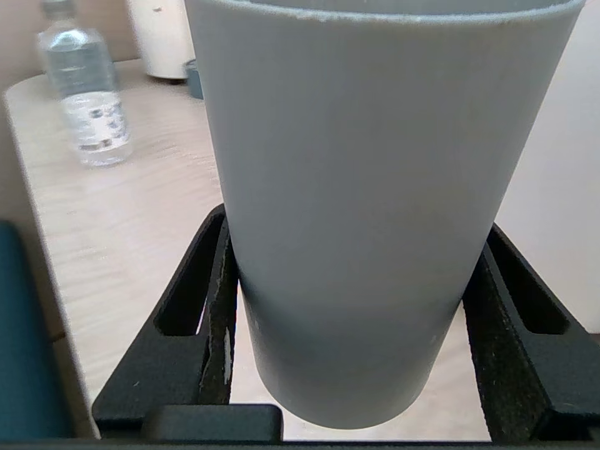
### At what distance from the camera does the spot at (84, 282) appear?
Depth: 0.371 m.

### At what distance from the camera does the spot at (16, 187) appear?
1.003 m, roughly.

### Which object lies further away from the lens, the spot at (154, 264) or the spot at (85, 49)?
I'd go with the spot at (85, 49).

### Report the depth value at the spot at (57, 187).
The spot at (57, 187) sits about 0.512 m away.

### Relative to the spot at (170, 255), how far back does the spot at (98, 107) sit?
Roughly 0.124 m farther from the camera.

### Measure the spot at (84, 282) to the spot at (57, 187), straight line.
0.203 m

### What's the distance between the spot at (154, 264) and the spot at (98, 107)?
Around 0.260 m, point to point.

